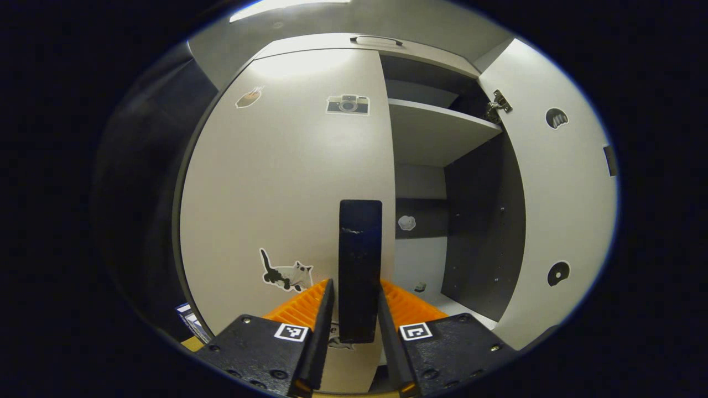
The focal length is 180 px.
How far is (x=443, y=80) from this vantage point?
270 mm

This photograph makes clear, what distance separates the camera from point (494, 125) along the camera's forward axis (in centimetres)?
22.3

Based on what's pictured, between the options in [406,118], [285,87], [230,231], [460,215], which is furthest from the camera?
[460,215]

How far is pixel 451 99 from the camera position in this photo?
0.338 meters

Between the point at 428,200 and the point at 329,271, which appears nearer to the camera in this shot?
the point at 329,271

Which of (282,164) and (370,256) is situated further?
(282,164)

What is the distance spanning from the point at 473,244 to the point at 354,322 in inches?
13.69

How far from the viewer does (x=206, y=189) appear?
14.9 centimetres

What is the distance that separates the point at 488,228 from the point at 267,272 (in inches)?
14.96

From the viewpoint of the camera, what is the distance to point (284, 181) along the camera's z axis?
157 millimetres

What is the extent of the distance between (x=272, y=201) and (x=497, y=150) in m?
0.380

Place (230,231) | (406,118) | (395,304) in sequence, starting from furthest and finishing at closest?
(406,118), (230,231), (395,304)

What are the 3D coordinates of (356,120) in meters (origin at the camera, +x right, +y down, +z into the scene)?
(0.003, -0.098, 0.172)

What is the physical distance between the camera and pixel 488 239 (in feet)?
0.906

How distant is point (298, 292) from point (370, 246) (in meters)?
0.090

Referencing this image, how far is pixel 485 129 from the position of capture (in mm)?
234

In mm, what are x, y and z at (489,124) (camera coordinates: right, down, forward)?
(250, -161, 224)

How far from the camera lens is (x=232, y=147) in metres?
0.160

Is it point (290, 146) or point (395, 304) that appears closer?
point (395, 304)

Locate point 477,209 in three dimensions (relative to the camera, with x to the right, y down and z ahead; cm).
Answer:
(27.1, 2.1, 32.0)

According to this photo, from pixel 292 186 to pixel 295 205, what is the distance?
2.0 centimetres

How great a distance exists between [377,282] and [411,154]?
0.373 m

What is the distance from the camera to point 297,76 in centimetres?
18.5
